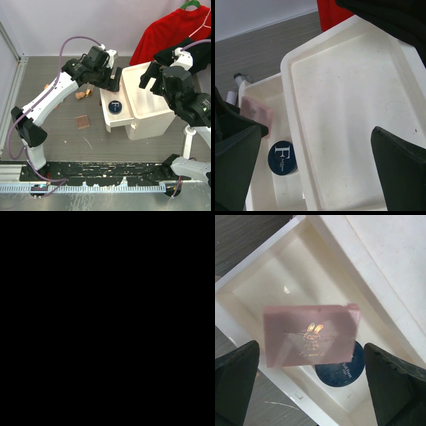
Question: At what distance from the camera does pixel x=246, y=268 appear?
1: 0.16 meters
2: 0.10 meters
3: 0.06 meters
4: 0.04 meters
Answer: 1

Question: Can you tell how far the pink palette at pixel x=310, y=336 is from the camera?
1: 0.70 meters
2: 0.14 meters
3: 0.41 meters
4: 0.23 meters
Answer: 2

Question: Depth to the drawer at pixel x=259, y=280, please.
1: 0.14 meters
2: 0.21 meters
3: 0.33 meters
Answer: 2

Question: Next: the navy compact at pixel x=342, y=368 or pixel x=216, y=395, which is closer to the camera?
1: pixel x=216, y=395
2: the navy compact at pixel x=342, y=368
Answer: 1

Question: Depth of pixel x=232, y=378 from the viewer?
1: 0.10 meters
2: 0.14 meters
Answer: 1

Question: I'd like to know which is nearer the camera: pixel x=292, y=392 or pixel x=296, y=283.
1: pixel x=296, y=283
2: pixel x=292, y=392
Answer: 2

